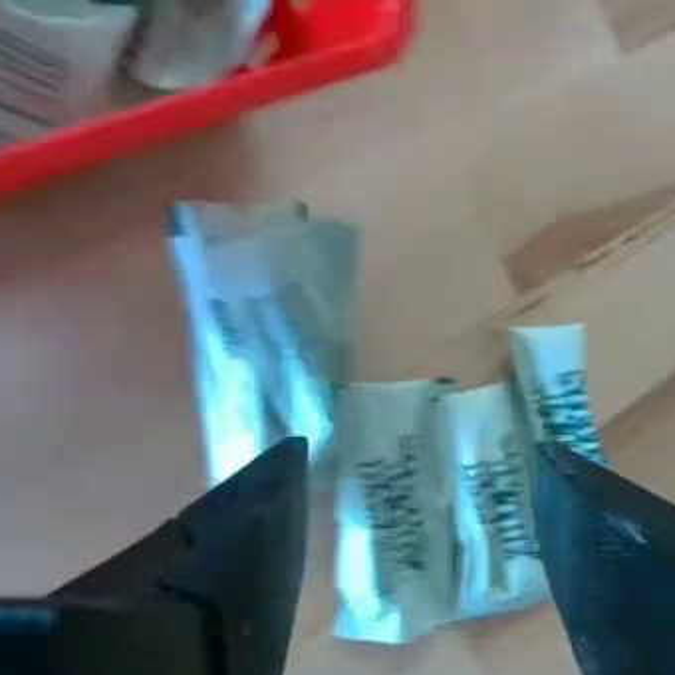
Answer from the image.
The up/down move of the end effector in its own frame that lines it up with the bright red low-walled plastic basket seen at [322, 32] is 7.1cm up.
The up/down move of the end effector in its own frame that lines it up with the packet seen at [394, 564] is 4.0cm down.
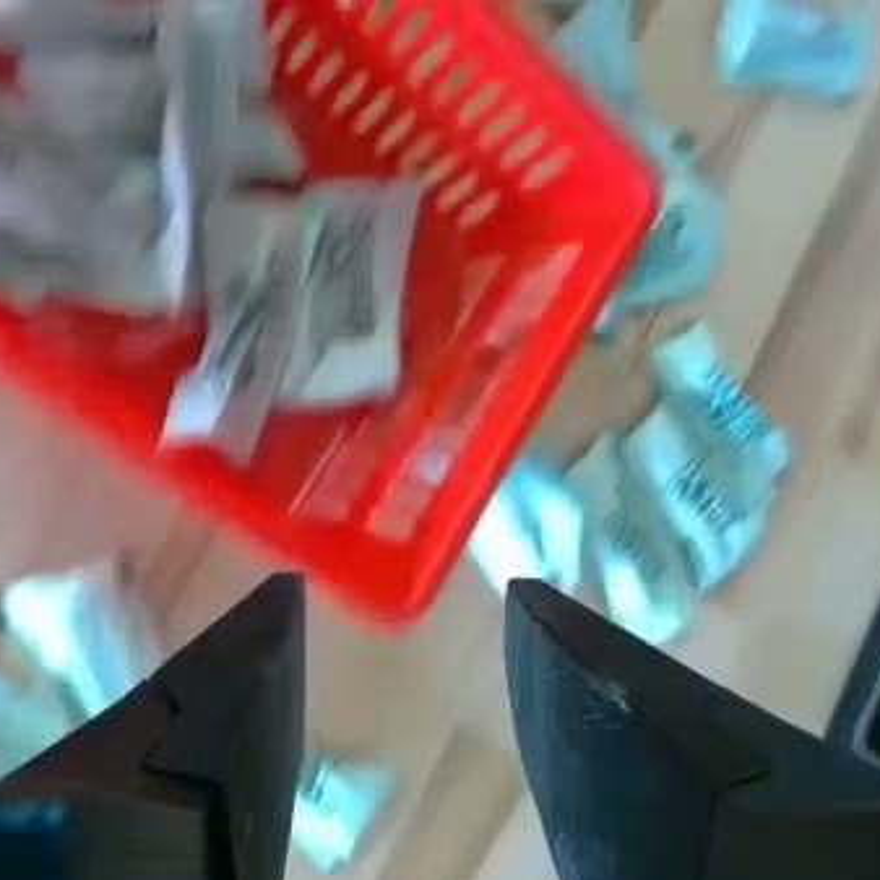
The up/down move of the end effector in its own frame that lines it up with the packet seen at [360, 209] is 4.6cm up.
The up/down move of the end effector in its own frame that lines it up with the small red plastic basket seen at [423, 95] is 7.1cm up.
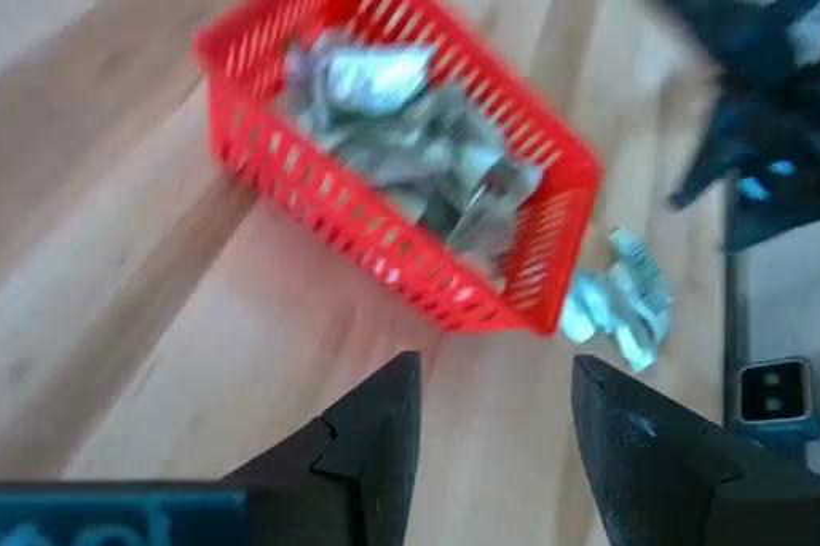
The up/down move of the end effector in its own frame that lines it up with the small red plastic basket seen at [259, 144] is 4.3cm up.
